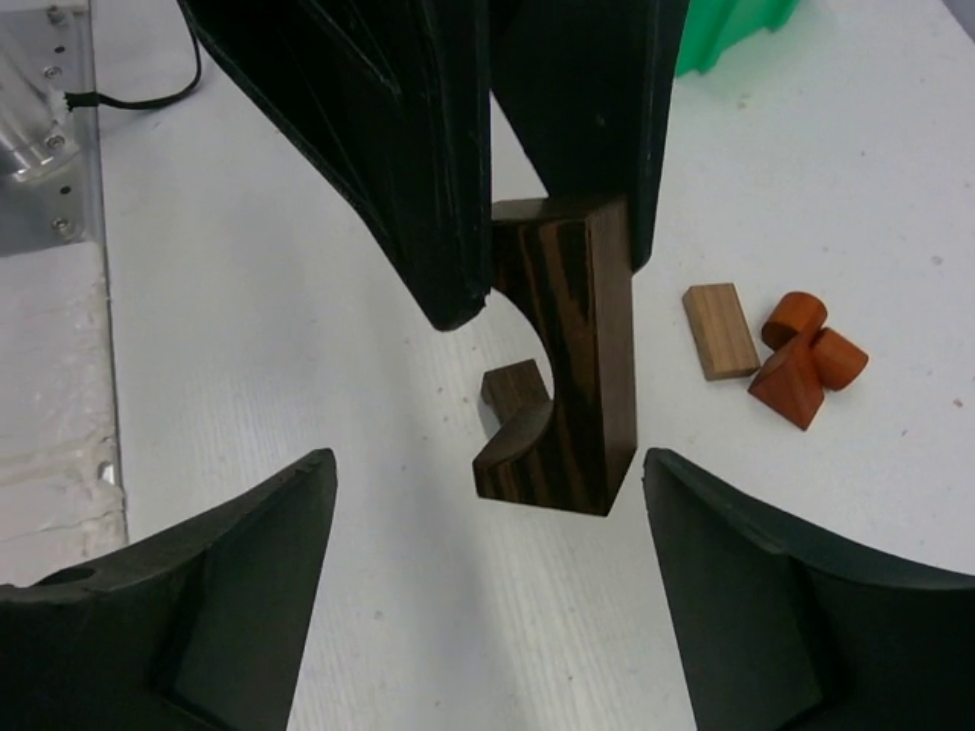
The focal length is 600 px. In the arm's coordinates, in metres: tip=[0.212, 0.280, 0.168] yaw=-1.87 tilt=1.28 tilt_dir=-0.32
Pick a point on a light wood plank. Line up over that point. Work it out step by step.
Light wood plank: at (719, 329)
Spot straight below the gripper: (494, 446)
Error right in the picture: about 0.149 m
Error up in the picture: about 0.124 m
Picture right, in the arm's axes = (cos(yaw), sin(yaw)) = (cos(-1.87), sin(-1.87)) = (-0.295, -0.956)
Picture up, in the arm's axes = (-sin(yaw), cos(yaw)) = (0.956, -0.295)
Move = error right * picture right + error up * picture up = 0.149 * (-0.295, -0.956) + 0.124 * (0.956, -0.295) = (0.075, -0.179) m
Target = tip + move = (0.212, 0.280) + (0.075, -0.179) = (0.287, 0.101) m
Length of the move = sqrt(0.075^2 + (-0.179)^2) = 0.194 m
Lined up to begin with (within 0.02 m)? 0.194 >= 0.02, so no
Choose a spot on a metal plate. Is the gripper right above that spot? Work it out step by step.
Metal plate: at (46, 137)
Spot straight below the gripper: (494, 446)
Error right in the picture: about -0.267 m
Error up in the picture: about 0.234 m
Picture right, in the arm's axes = (cos(yaw), sin(yaw)) = (cos(-1.87), sin(-1.87)) = (-0.295, -0.956)
Picture up, in the arm's axes = (-sin(yaw), cos(yaw)) = (0.956, -0.295)
Move = error right * picture right + error up * picture up = -0.267 * (-0.295, -0.956) + 0.234 * (0.956, -0.295) = (0.302, 0.186) m
Target = tip + move = (0.212, 0.280) + (0.302, 0.186) = (0.514, 0.466) m
Length of the move = sqrt(0.302^2 + 0.186^2) = 0.355 m
Lined up (within 0.02 m)? 0.355 >= 0.02, so no
